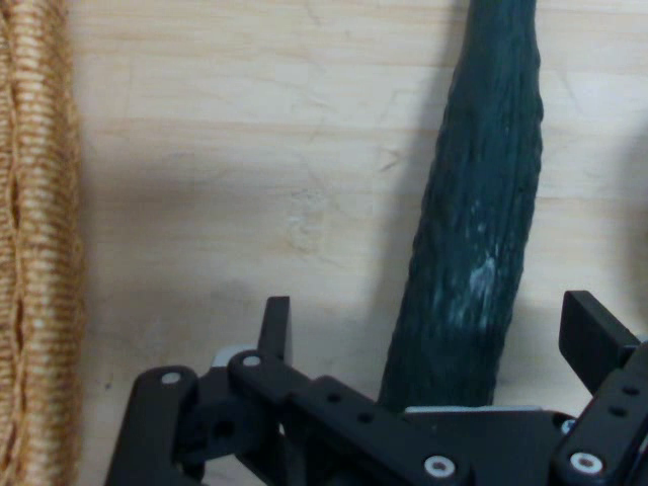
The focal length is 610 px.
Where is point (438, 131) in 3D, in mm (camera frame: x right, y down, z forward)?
(36, -36, 196)

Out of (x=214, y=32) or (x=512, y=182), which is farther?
(x=214, y=32)

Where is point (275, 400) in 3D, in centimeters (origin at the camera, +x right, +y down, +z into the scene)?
(-1.0, 3.1, 12.0)

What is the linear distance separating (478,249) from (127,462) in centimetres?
10.9

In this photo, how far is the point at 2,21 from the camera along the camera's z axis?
16.7 cm

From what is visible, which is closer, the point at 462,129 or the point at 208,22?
the point at 462,129

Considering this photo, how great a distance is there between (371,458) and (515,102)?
0.395 feet

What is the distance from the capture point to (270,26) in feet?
0.67

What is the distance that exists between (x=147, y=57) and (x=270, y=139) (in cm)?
5.0

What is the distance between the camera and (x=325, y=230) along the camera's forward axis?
0.20 m

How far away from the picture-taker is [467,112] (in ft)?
0.59

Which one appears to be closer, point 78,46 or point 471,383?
point 471,383

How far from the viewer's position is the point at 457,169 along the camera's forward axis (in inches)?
6.99

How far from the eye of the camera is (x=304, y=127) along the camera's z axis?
0.656ft

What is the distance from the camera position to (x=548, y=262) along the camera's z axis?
194 millimetres

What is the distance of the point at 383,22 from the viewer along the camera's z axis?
0.20m

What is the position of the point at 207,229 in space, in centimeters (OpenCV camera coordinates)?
(-3.8, -0.4, 19.6)

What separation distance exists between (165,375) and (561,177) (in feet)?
0.45

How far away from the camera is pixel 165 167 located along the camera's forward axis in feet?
0.65

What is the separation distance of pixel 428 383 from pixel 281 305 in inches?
1.80

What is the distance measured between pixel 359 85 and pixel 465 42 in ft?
0.12
